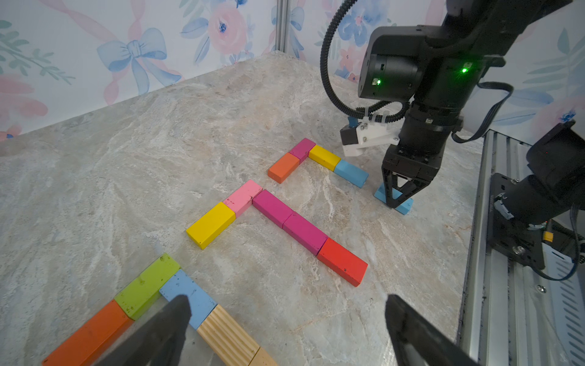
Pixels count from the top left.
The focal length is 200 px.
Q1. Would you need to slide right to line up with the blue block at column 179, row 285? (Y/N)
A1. N.

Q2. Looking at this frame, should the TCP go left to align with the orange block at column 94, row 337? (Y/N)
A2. Y.

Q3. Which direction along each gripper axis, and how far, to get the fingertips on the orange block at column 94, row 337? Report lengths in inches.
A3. Left: 7.3 in, down: 4.8 in and forward: 2.0 in.

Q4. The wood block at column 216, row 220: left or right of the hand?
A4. Left.

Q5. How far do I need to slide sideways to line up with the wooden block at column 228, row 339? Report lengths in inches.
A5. Left: 2.3 in.

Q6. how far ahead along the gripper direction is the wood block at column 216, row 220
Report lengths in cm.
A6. Approx. 17.1 cm.

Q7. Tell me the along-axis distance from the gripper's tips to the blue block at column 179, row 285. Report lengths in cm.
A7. Approx. 9.6 cm.

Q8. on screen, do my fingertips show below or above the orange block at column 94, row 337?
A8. Above.

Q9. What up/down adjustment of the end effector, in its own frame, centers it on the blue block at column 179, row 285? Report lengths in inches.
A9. Down: 4.3 in.

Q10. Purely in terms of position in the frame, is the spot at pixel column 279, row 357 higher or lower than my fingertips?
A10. Lower.

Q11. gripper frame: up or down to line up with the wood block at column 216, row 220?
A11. Down.

